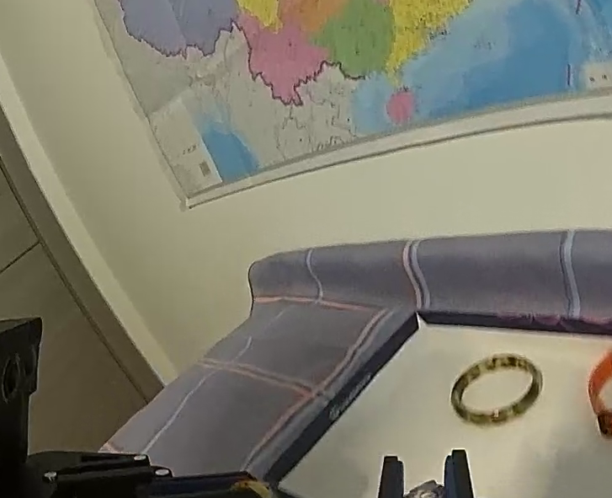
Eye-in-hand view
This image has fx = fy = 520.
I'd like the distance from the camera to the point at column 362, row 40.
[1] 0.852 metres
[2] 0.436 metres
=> 2
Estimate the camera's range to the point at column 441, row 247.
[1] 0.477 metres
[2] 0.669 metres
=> 1
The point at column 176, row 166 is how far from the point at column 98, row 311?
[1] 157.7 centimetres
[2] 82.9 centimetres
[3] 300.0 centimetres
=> 2
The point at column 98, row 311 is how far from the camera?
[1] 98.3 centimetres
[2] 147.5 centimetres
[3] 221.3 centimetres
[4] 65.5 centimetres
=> 2
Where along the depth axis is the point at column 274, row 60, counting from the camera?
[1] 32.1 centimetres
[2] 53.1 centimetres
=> 2
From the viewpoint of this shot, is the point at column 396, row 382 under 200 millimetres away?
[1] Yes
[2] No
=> 2
